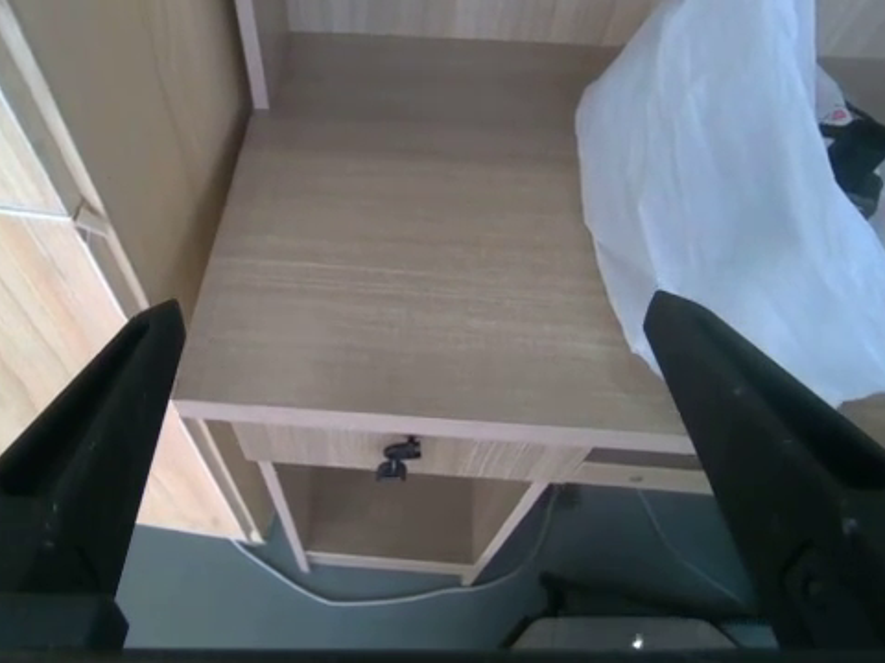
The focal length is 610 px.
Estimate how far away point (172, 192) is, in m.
0.466
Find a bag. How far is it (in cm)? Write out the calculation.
Pixel: (725, 203)
Edge pixels: (600, 271), (835, 184)
Size in the image = sqrt((835 - 600)**2 + (271 - 184)**2) = 251 px
Real size ~ 15.6 cm
Depth = focal length * real size / size in the image = 610 * 15.6 / 251 = 37.9 cm
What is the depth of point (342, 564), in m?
0.989
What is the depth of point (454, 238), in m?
0.495
